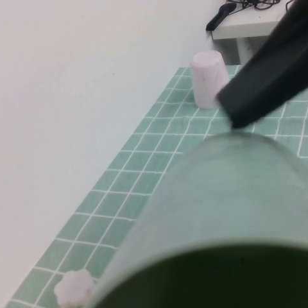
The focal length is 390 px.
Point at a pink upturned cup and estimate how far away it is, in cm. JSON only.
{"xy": [208, 78], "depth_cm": 62.8}
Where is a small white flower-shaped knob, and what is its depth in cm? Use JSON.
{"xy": [73, 286], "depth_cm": 29.8}
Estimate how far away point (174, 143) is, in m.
0.62
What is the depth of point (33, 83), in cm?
45.8
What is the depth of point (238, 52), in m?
0.95
